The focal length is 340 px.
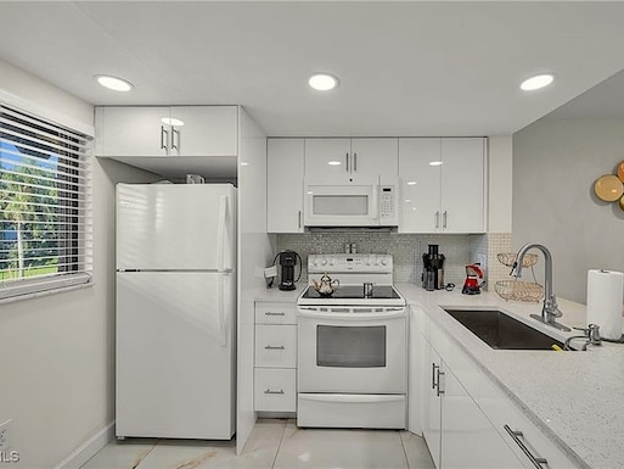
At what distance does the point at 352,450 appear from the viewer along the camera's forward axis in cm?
212

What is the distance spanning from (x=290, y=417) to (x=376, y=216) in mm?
1656

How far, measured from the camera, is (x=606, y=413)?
833 mm

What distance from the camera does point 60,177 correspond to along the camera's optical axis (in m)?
2.04

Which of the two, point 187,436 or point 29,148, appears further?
point 187,436

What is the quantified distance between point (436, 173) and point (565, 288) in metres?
1.68

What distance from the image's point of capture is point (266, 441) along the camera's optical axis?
226 centimetres

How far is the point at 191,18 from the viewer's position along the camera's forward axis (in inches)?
49.4

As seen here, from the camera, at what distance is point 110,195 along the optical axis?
2313mm

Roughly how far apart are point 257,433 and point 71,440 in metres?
1.07

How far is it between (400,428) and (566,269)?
212 cm

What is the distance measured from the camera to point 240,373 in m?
2.20

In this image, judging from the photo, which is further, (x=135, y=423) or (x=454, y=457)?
(x=135, y=423)

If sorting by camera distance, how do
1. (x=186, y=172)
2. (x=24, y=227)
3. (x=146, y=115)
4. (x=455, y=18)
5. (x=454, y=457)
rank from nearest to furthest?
(x=455, y=18), (x=454, y=457), (x=24, y=227), (x=146, y=115), (x=186, y=172)

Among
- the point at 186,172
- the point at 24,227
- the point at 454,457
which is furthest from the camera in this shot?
the point at 186,172

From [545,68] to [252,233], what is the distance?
6.29 ft

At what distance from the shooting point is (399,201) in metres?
2.70

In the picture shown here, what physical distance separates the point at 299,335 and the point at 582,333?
161cm

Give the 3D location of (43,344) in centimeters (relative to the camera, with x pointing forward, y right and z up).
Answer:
(181, -136, -56)

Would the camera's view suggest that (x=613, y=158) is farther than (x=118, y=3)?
Yes

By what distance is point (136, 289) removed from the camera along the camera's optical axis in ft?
7.17

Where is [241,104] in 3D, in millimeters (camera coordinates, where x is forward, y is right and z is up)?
(2103, -425, 797)

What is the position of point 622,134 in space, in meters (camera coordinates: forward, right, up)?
(2.95, 2.87, 0.92)
